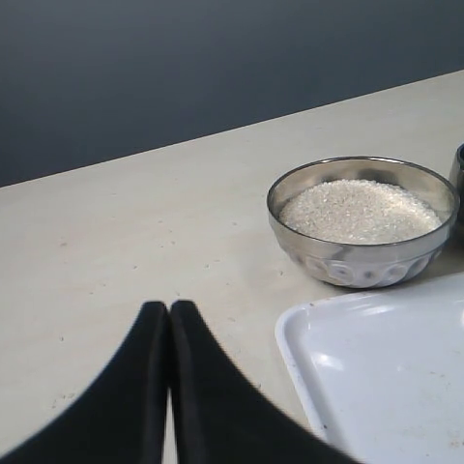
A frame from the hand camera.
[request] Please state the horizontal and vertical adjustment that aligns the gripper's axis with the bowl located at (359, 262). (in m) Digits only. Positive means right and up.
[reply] +0.144, -0.089
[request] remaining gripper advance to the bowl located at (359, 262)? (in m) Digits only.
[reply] 0.218
